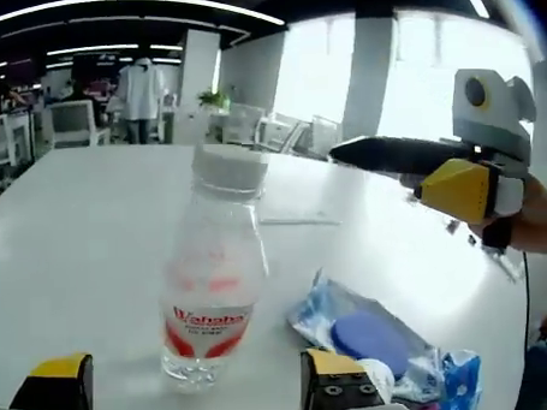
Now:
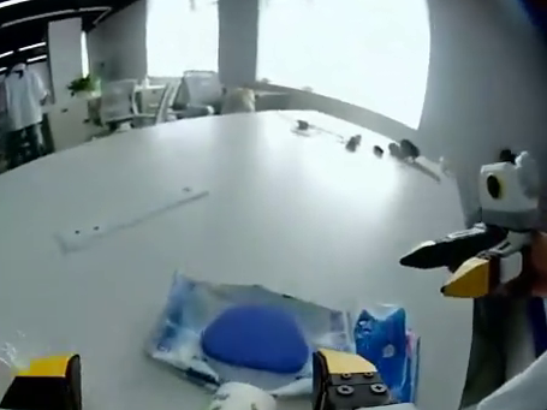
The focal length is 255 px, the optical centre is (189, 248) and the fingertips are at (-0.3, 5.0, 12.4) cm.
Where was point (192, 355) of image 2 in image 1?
[325, 337]
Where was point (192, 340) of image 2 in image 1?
[325, 326]
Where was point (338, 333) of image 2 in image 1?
[429, 360]
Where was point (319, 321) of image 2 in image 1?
[417, 347]
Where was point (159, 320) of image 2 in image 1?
[302, 300]
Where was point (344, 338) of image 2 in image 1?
[434, 366]
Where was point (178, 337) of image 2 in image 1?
[314, 319]
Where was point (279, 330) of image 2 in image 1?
[388, 342]
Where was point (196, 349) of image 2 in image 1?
[327, 334]
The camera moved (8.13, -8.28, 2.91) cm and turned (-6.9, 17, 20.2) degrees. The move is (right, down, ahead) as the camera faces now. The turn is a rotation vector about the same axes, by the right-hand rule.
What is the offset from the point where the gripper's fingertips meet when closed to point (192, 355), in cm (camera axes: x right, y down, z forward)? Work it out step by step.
Same point in image 1: (325, 337)
Lens distortion: noticeable, but triangulation still works here
Corrected for the turn = (325, 337) rotated by (6.9, -17, -20.2) degrees = (252, 264)
Shift in y = 264 - 355 = -91 px
Pixels from centre = 264 - 248 = 16 px
Depth = (focal length × move down - pixels from centre × move ahead) / shift = (255 × (-8.28) - 16 × 2.91) / (-91) = (-2111.4 - 46.56) / (-91) = -2157.96 / (-91) = 23.7 cm
Right of the camera ≈ 0.4 cm
Down from the camera ≈ 10.6 cm
From the fingertips = (right, down, depth) - fingertips = (0.4, 10.6, 23.7) - (-0.3, 5.0, 12.4) = (0.7, 5.6, 11.3) cm
Would the fingertips close on that exact spot? no
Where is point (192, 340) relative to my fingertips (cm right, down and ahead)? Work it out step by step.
Same point in image 1: (325, 326)
Lens distortion: noticeable, but triangulation still works here
Corrected for the turn = (325, 326) rotated by (6.9, -17, -20.2) degrees = (249, 255)
Shift in y = 255 - 340 = -85 px
Pixels from centre = 255 - 248 = 7 px
Depth = (focal length × move down - pixels from centre × move ahead) / shift = (255 × (-8.28) - 7 × 2.91) / (-85) = (-2111.4 - 20.37) / (-85) = -2131.77 / (-85) = 25.1 cm
Right of the camera ≈ 0.4 cm
Down from the camera ≈ 9.5 cm
From the fingertips = (right, down, depth) - fingertips = (0.4, 9.5, 25.1) - (-0.3, 5.0, 12.4) = (0.7, 4.5, 12.7) cm
Would the fingertips close on that exact spot? no
